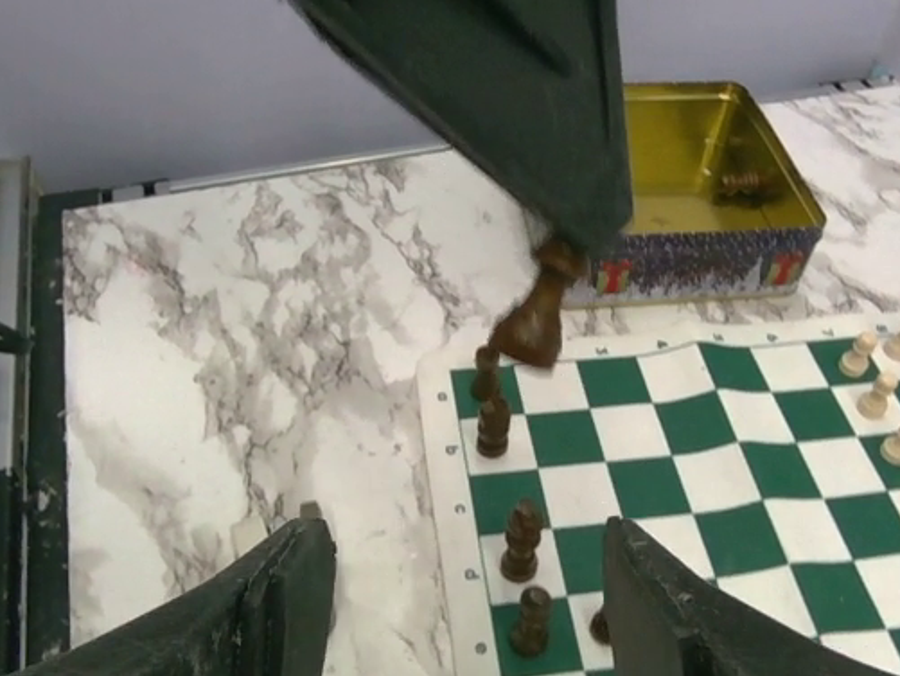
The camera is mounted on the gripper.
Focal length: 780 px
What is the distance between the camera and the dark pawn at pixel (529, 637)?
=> 34.3 cm
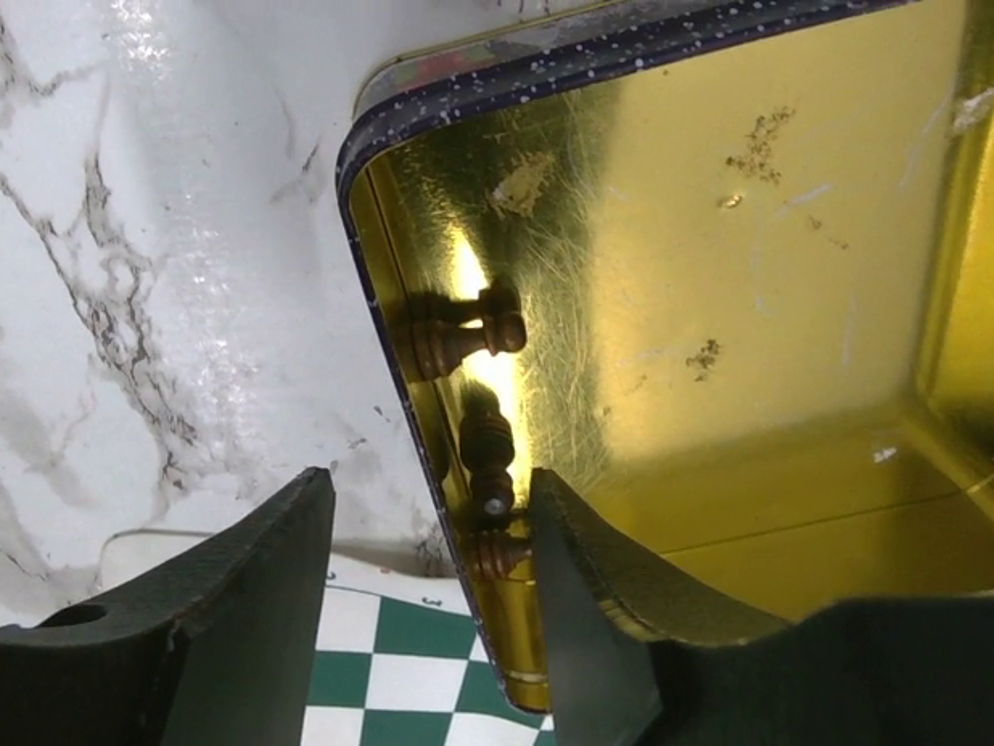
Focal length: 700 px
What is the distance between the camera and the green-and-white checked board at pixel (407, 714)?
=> 28.9 cm
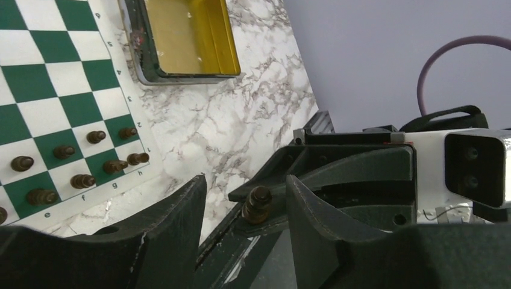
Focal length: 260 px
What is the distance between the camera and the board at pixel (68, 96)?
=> 29.9 cm
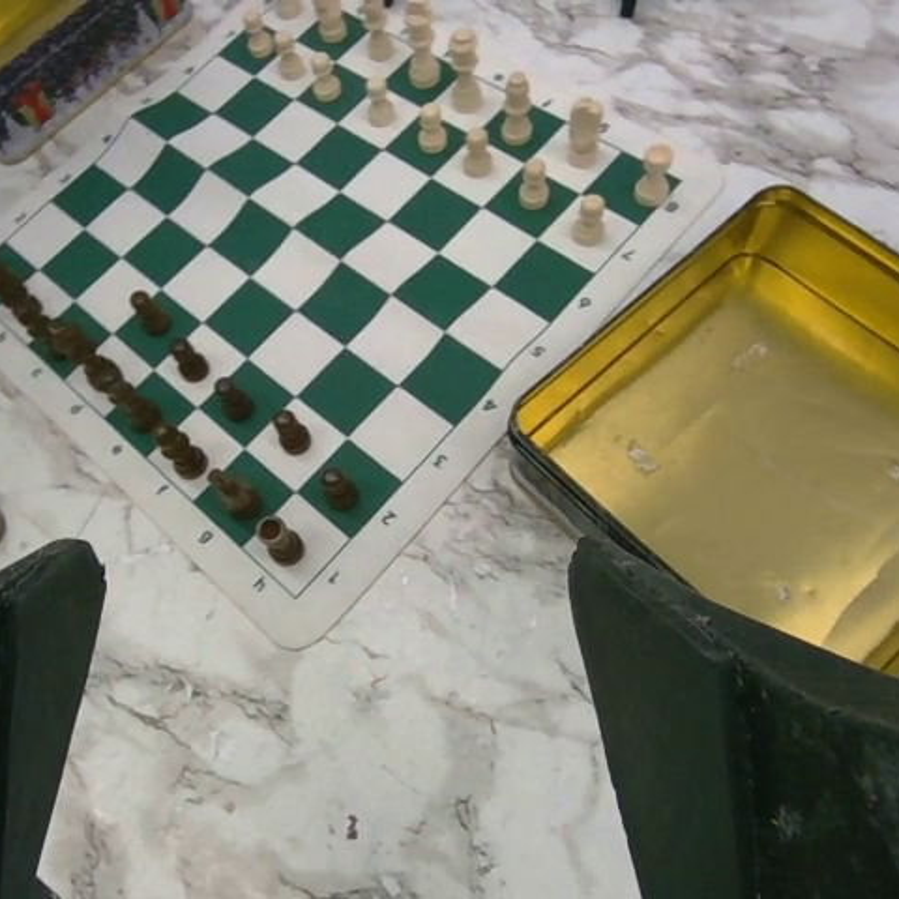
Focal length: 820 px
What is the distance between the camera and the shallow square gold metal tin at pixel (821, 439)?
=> 36.0 cm
